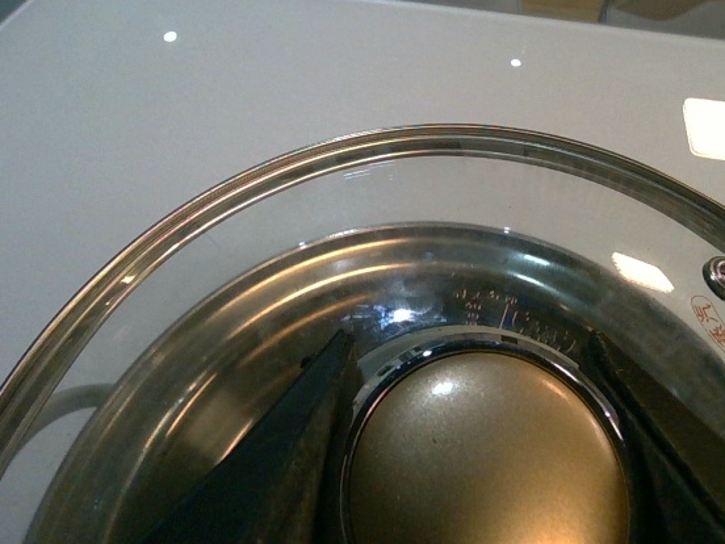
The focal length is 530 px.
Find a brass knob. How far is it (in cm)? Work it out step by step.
Position in the image: (487, 452)
Opposite edges: (356, 447), (621, 447)
Size in the image = 621 - 356 = 265 px
Real size ≈ 4.0 cm
Distance from the camera = focal length × real size / size in the image = 530 × 4.0 / 265 = 8.0 cm
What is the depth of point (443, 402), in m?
0.08
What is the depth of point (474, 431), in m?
0.08
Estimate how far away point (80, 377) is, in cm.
14.8
